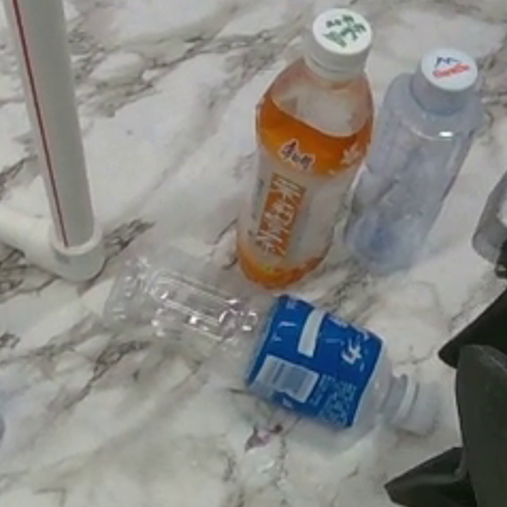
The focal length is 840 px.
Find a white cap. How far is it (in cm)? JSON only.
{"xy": [339, 35], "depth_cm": 39.1}
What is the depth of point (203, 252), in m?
0.585
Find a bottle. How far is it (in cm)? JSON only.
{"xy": [316, 107], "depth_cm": 42.0}
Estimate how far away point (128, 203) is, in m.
0.598
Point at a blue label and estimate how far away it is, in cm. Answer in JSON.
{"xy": [312, 369], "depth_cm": 49.1}
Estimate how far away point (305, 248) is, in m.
0.525
